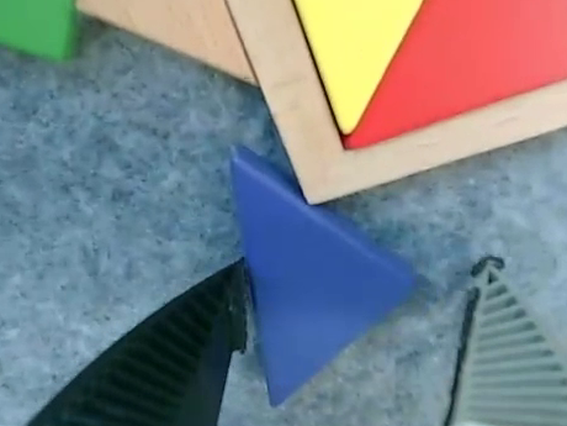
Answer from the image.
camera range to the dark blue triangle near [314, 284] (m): 0.12
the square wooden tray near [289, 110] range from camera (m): 0.10
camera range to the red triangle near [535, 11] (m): 0.09
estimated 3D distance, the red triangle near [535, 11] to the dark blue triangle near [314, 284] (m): 0.06
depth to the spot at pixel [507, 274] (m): 0.13
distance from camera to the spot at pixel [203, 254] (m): 0.13
